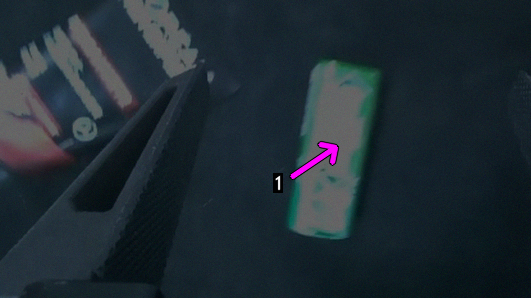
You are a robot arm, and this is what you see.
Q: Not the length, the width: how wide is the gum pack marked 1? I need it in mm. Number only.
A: 32
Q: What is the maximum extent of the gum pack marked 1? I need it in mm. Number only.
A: 85
